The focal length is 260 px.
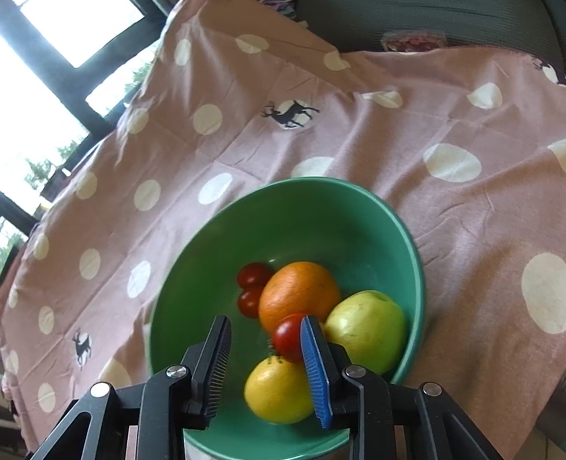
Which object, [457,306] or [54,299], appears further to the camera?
[54,299]

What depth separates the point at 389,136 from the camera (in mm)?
301

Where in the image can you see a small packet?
(413,42)

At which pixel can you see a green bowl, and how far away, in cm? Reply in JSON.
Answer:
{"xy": [311, 183], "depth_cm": 18.9}

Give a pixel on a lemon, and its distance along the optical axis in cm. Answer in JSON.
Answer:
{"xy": [278, 389], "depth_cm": 13.1}

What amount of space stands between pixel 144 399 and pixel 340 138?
1.198 feet

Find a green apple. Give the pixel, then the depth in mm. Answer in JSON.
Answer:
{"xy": [366, 329], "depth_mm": 129}

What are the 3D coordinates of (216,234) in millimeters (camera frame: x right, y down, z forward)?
(-58, 4, 225)

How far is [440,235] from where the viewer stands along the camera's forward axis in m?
0.19

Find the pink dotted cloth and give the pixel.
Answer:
(480, 106)

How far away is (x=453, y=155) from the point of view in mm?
239

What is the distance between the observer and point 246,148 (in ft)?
1.44

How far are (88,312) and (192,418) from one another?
489 mm

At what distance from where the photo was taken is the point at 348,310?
0.14 metres

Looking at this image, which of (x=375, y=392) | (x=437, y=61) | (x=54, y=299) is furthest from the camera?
(x=54, y=299)

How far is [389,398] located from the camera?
6.1cm

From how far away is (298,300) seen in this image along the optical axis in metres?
0.16

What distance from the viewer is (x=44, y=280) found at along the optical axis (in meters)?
0.41

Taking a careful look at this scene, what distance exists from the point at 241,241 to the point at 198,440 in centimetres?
16.6

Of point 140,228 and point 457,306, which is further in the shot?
point 140,228

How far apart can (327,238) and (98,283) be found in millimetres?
456

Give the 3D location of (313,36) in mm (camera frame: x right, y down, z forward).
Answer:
(71, -410, 440)
